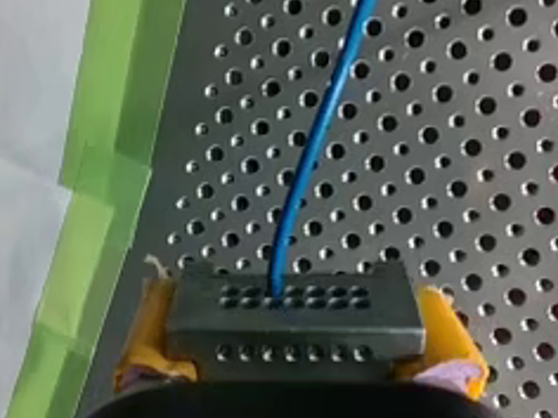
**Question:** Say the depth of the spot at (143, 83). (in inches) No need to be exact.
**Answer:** 14 inches.

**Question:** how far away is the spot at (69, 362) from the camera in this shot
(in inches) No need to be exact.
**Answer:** 16 inches.

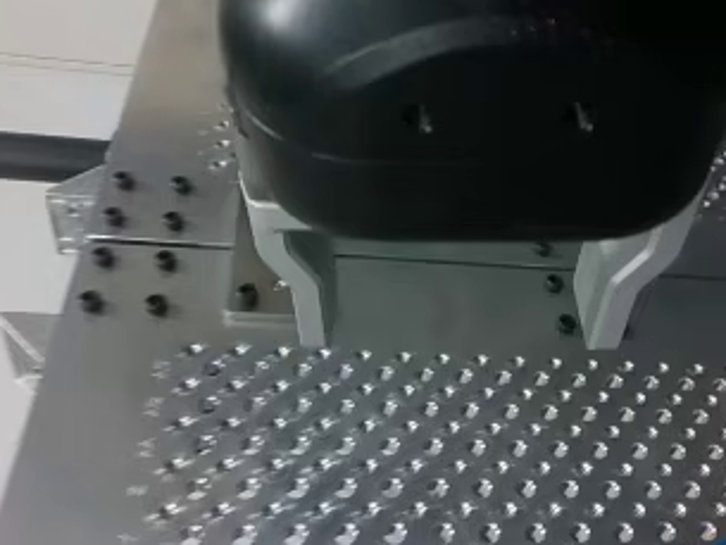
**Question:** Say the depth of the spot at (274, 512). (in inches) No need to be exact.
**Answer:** 12 inches.

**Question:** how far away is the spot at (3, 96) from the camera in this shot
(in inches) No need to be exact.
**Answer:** 20 inches.

